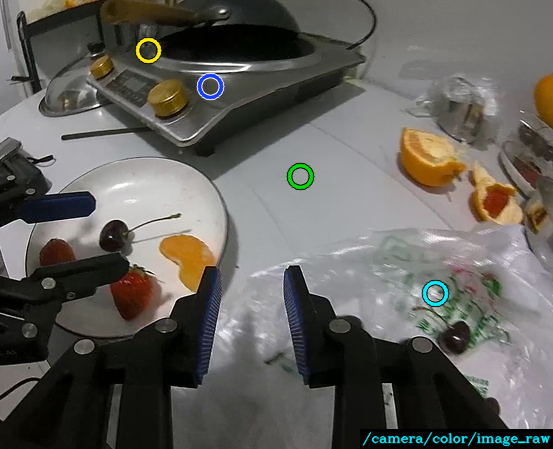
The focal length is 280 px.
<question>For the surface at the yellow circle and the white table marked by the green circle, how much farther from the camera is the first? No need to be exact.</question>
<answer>7 centimeters</answer>
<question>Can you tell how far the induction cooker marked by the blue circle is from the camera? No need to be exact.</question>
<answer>27 centimeters</answer>
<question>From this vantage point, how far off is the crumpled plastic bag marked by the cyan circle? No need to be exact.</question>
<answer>21 centimeters</answer>
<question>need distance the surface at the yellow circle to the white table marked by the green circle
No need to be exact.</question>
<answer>35 centimeters</answer>
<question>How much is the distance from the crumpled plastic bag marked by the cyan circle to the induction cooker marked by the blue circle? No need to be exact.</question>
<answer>30 centimeters</answer>
